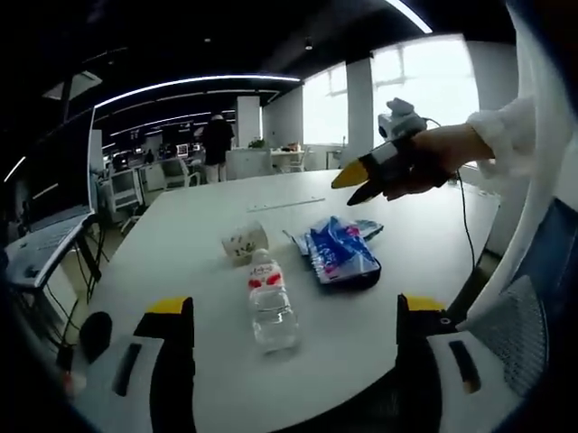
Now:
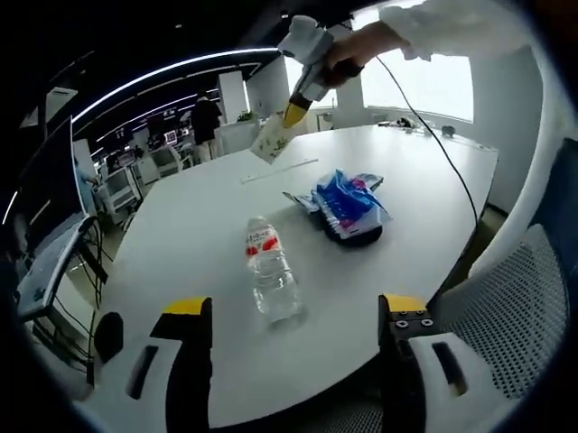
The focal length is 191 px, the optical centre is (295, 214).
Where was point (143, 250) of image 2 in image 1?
[141, 258]
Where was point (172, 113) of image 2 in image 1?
[187, 126]
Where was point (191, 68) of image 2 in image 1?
[213, 84]
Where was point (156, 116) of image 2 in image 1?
[172, 126]
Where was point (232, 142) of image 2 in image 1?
[241, 167]
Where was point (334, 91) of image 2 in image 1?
[346, 130]
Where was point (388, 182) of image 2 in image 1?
[388, 230]
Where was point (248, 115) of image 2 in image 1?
[260, 143]
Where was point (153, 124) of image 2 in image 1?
[167, 133]
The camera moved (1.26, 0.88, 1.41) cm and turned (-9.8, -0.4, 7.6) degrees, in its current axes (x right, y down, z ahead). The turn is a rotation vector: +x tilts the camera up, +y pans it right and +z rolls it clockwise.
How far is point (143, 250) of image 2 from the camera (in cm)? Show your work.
Same point in image 1: (141, 258)
Lens distortion: too large to triangulate
Depth ≈ 34.9 cm
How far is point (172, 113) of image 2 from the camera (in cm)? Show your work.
Same point in image 1: (187, 126)
Lens distortion: too large to triangulate
Depth ≈ 254.6 cm
